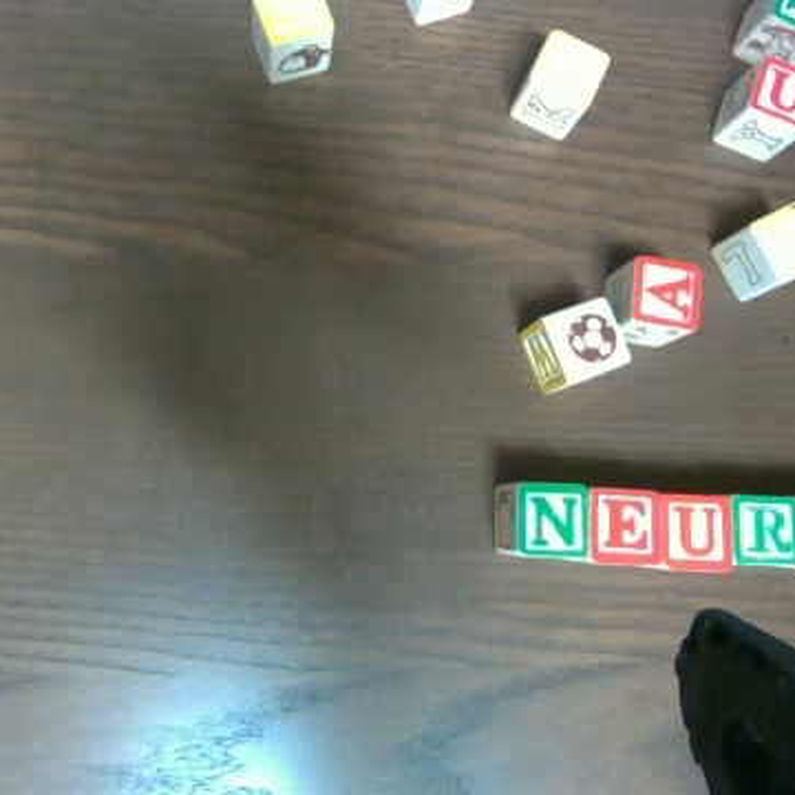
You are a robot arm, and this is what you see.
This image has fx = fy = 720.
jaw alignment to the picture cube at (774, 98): Right by 0.21 meters; up by 0.05 meters.
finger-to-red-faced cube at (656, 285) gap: 0.27 meters.
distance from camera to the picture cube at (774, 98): 0.32 meters.
